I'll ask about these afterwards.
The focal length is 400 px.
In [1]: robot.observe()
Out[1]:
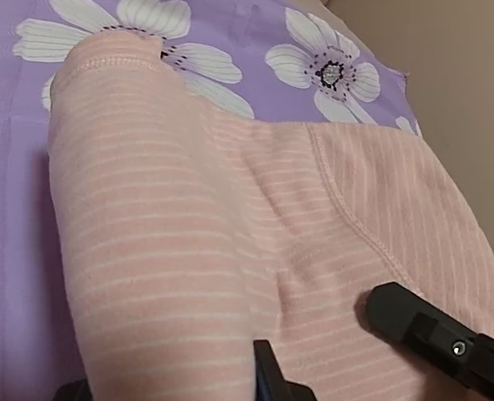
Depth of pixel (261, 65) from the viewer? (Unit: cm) 49.6 cm
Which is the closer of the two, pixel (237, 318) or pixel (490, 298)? Pixel (237, 318)
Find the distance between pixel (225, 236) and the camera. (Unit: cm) 11.7 cm
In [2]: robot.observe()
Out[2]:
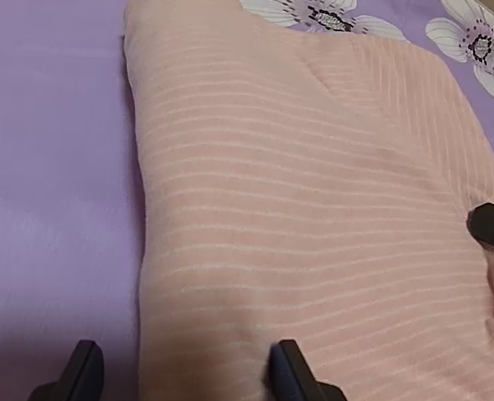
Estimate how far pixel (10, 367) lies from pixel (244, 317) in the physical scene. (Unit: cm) 7.3 cm
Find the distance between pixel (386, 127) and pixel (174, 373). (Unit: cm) 15.2 cm
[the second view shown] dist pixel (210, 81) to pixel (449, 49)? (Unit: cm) 47.3 cm
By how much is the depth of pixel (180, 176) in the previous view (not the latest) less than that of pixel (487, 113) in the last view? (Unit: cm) 26.3 cm
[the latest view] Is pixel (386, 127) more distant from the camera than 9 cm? Yes
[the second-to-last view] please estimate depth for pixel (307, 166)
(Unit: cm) 19.0 cm
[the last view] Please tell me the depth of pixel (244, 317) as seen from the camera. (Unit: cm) 10.9 cm
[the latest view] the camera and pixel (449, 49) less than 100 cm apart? Yes
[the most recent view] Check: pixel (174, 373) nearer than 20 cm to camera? Yes
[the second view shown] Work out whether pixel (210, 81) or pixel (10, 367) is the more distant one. Pixel (210, 81)
